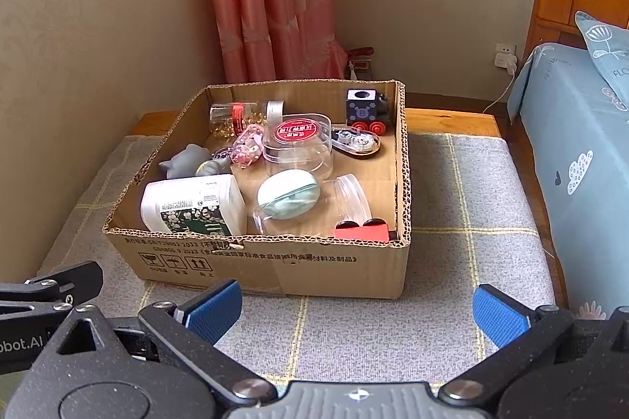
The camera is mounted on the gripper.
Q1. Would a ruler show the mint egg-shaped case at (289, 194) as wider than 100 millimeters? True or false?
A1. False

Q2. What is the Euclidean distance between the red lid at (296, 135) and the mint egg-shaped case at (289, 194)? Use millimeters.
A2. Around 70 millimeters

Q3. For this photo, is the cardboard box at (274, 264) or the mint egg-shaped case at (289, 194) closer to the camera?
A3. The cardboard box

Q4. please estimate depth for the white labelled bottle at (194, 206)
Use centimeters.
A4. Around 27.3 centimeters

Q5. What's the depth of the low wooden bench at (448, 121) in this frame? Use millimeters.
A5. Around 482 millimeters

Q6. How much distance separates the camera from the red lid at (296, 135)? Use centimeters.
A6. Around 36.4 centimeters

